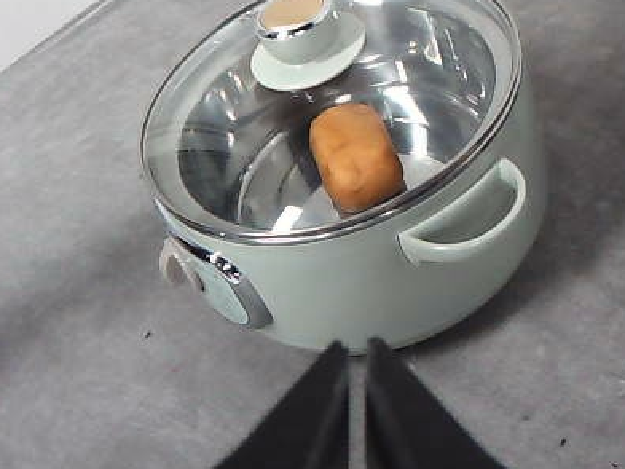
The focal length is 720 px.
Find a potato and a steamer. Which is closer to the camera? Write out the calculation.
Potato: pixel (356, 158), depth ≈ 45.1 cm
Steamer: pixel (359, 240), depth ≈ 36.4 cm
Depths: 36.4 < 45.1
Answer: steamer
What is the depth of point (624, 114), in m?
0.540
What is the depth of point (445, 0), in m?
0.478
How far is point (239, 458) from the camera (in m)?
0.076
